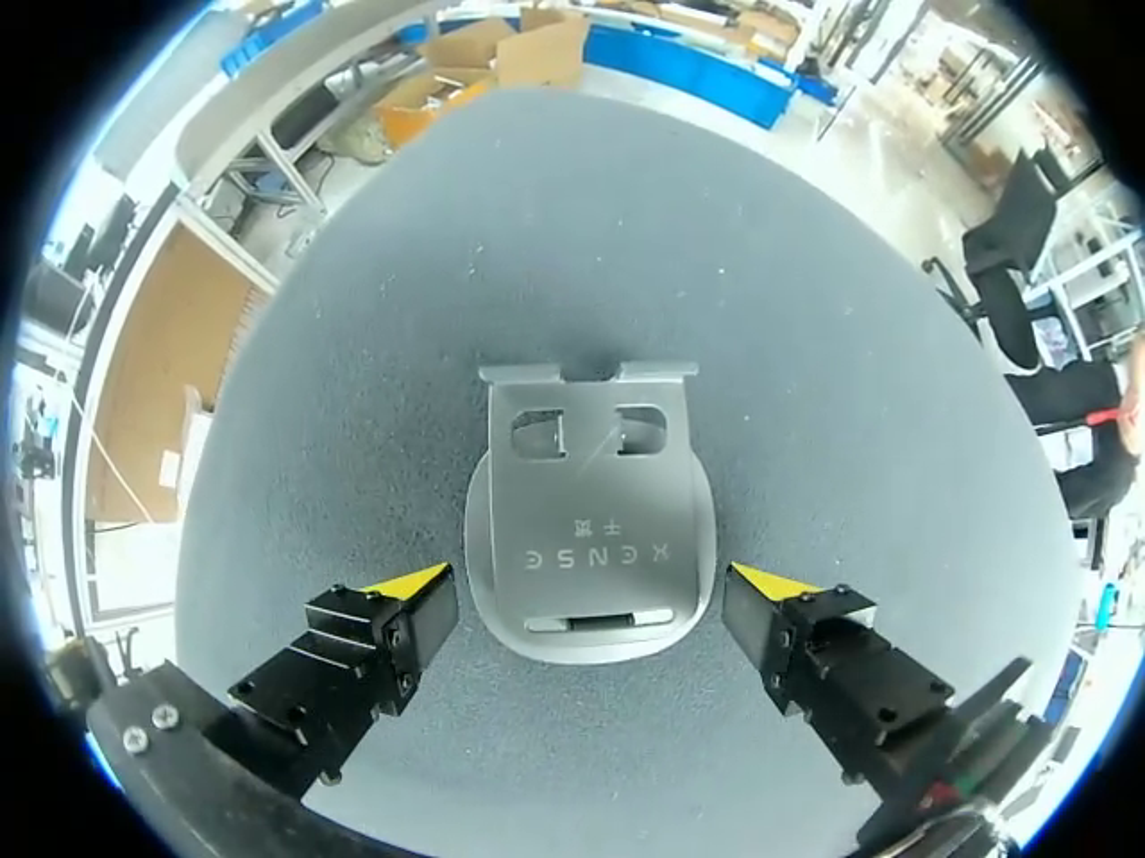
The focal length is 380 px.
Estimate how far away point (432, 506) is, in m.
0.122
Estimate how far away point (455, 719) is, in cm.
11.0
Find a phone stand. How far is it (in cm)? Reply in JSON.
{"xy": [591, 519], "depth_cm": 10.4}
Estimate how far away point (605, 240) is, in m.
0.142
